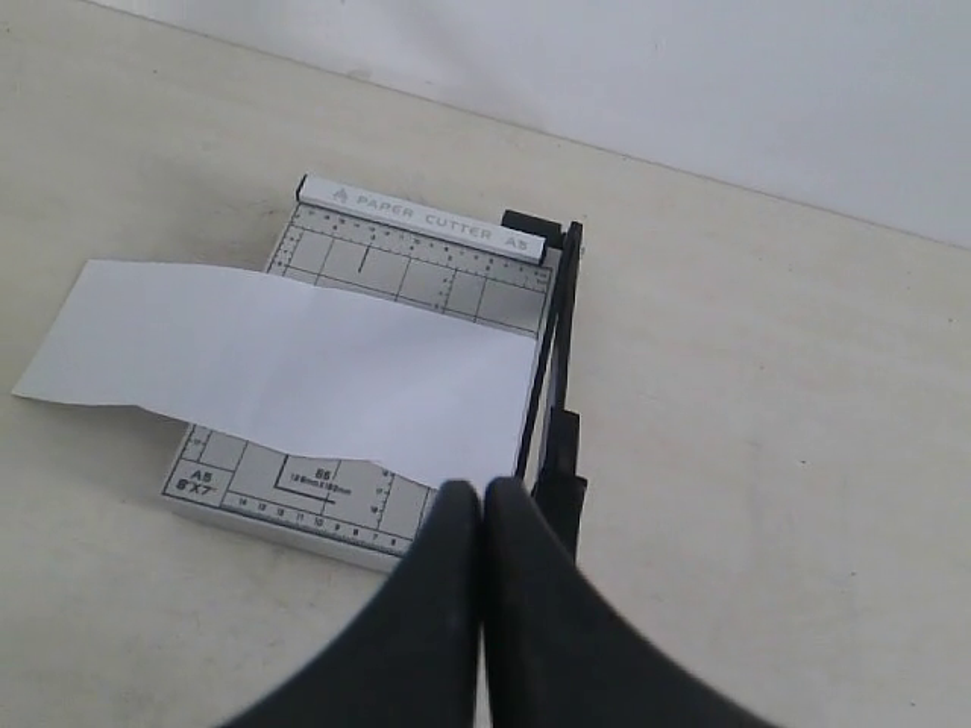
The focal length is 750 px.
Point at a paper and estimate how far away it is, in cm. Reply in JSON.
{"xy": [295, 367], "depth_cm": 43.2}
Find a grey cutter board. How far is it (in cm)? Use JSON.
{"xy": [352, 511], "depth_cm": 39.7}
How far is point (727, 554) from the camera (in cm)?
45.0
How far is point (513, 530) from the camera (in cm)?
9.8
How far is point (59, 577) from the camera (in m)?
0.40
